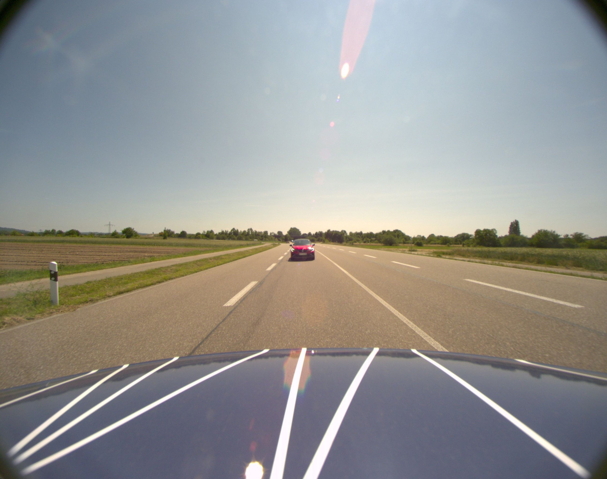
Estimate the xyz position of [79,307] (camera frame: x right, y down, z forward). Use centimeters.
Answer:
(-589, 172, 556)

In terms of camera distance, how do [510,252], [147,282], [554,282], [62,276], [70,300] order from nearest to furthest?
1. [70,300]
2. [554,282]
3. [147,282]
4. [62,276]
5. [510,252]

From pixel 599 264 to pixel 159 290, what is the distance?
25268 millimetres

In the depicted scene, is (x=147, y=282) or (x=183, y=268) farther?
(x=183, y=268)

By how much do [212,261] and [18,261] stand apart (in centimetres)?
1755

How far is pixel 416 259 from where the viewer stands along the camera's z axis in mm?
15419

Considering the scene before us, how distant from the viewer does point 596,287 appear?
21.3ft

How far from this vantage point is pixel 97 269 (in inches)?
498

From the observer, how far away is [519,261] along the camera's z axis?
62.7 ft

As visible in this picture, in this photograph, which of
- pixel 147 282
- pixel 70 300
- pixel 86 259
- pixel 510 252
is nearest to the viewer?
pixel 70 300

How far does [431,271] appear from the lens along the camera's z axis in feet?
32.3

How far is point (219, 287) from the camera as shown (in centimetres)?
796

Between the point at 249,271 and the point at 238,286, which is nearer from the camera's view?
the point at 238,286

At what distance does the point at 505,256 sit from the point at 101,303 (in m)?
29.1

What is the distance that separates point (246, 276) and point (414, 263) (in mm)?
10057

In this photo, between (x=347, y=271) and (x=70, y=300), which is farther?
(x=347, y=271)

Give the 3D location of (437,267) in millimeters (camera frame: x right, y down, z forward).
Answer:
(7015, 1335, 11278)

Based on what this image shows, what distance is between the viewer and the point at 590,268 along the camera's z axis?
1409 centimetres

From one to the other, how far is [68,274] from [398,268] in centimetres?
1703

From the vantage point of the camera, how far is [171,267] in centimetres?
1346

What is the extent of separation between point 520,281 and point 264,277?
9.65 metres

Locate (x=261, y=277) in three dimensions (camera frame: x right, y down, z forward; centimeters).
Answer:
(-201, 164, 995)

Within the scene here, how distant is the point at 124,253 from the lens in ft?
93.3
